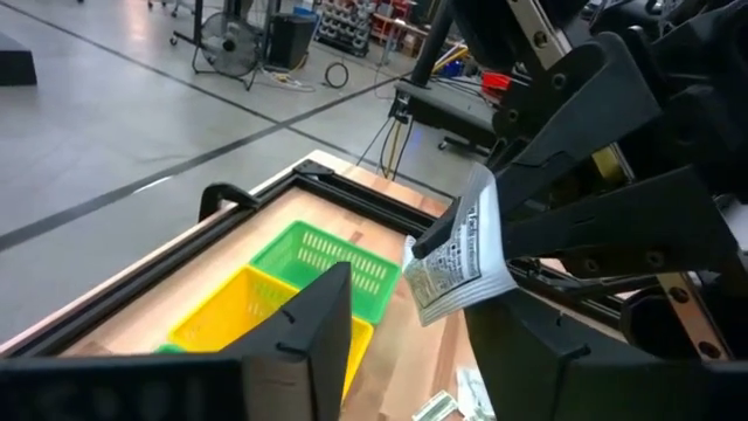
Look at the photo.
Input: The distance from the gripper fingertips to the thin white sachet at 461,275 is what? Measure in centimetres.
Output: Approximately 2.2 cm.
